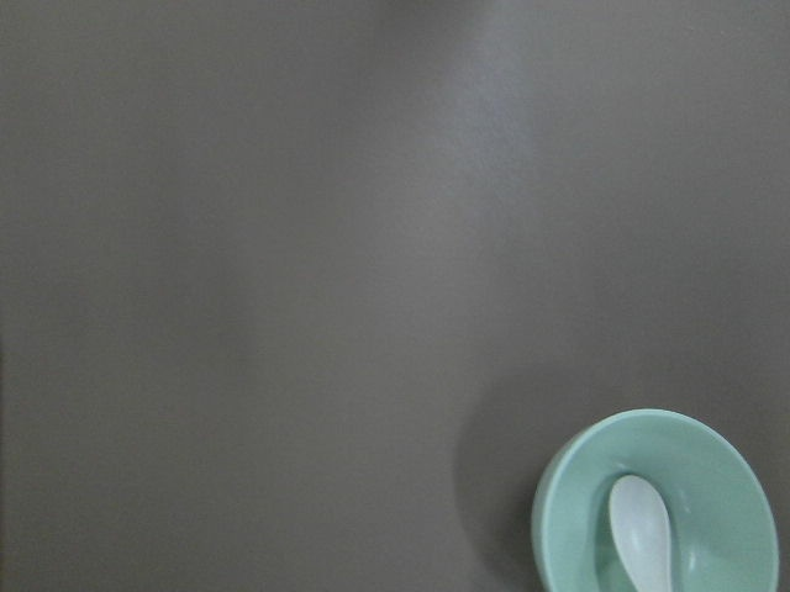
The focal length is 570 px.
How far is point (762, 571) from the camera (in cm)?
30.3
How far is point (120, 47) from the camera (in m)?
0.36
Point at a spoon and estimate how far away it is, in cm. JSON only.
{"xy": [637, 511], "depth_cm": 34.1}
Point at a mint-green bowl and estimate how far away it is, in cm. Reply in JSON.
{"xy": [725, 548], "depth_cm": 32.2}
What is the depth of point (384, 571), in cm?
31.9
